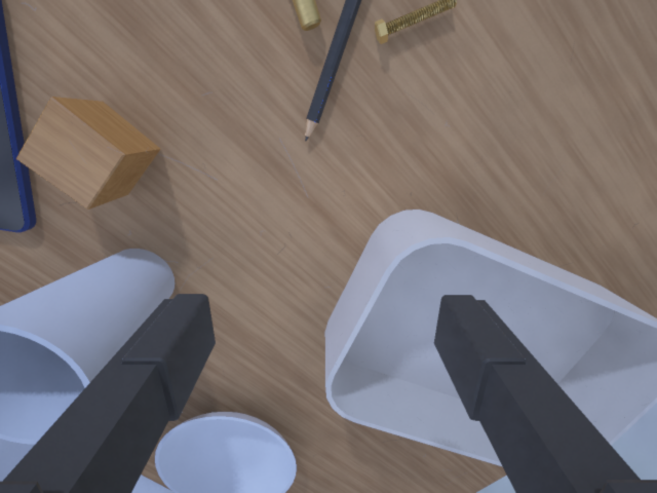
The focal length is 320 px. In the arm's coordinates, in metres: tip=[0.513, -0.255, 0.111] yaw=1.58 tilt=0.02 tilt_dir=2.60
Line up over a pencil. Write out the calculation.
Pencil: at (332, 64)
Where the gripper would land: (324, 219)
Error right in the picture ~ 0.004 m
Error up in the picture ~ 0.089 m
Picture right, in the arm's axes = (cos(yaw), sin(yaw)) = (cos(1.58), sin(1.58)) = (-0.009, 1.000)
Picture up, in the arm's axes = (-sin(yaw), cos(yaw)) = (-1.000, -0.009)
Move = error right * picture right + error up * picture up = 0.004 * (-0.009, 1.000) + 0.089 * (-1.000, -0.009) = (-0.089, 0.003) m
Target = tip + move = (0.513, -0.255) + (-0.089, 0.003) = (0.424, -0.252) m
Distance to move = sqrt((-0.089)**2 + 0.003**2) = 0.089 m
Already lined up (within 0.02 m)? 0.089 >= 0.02, so no
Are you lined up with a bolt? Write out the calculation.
Bolt: at (411, 19)
Where the gripper would land: (324, 219)
Error right in the picture ~ 0.044 m
Error up in the picture ~ 0.111 m
Picture right, in the arm's axes = (cos(yaw), sin(yaw)) = (cos(1.58), sin(1.58)) = (-0.009, 1.000)
Picture up, in the arm's axes = (-sin(yaw), cos(yaw)) = (-1.000, -0.009)
Move = error right * picture right + error up * picture up = 0.044 * (-0.009, 1.000) + 0.111 * (-1.000, -0.009) = (-0.111, 0.043) m
Target = tip + move = (0.513, -0.255) + (-0.111, 0.043) = (0.402, -0.212) m
Distance to move = sqrt((-0.111)**2 + 0.043**2) = 0.119 m
Lined up (within 0.02 m)? 0.119 >= 0.02, so no
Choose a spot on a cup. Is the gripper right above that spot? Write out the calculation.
Cup: at (74, 331)
Where the gripper would land: (324, 219)
Error right in the picture ~ -0.105 m
Error up in the picture ~ -0.022 m
Picture right, in the arm's axes = (cos(yaw), sin(yaw)) = (cos(1.58), sin(1.58)) = (-0.009, 1.000)
Picture up, in the arm's axes = (-sin(yaw), cos(yaw)) = (-1.000, -0.009)
Move = error right * picture right + error up * picture up = -0.105 * (-0.009, 1.000) + (-0.022) * (-1.000, -0.009) = (0.023, -0.105) m
Target = tip + move = (0.513, -0.255) + (0.023, -0.105) = (0.536, -0.360) m
Distance to move = sqrt(0.023**2 + (-0.105)**2) = 0.107 m
Lined up (within 0.02 m)? 0.107 >= 0.02, so no
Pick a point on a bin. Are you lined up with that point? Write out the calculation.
Bin: at (541, 313)
Where the gripper would land: (324, 219)
Error right in the picture ~ 0.162 m
Error up in the picture ~ -0.071 m
Picture right, in the arm's axes = (cos(yaw), sin(yaw)) = (cos(1.58), sin(1.58)) = (-0.009, 1.000)
Picture up, in the arm's axes = (-sin(yaw), cos(yaw)) = (-1.000, -0.009)
Move = error right * picture right + error up * picture up = 0.162 * (-0.009, 1.000) + (-0.071) * (-1.000, -0.009) = (0.070, 0.163) m
Target = tip + move = (0.513, -0.255) + (0.070, 0.163) = (0.583, -0.092) m
Distance to move = sqrt(0.070**2 + 0.163**2) = 0.177 m
Lined up (within 0.02 m)? 0.177 >= 0.02, so no
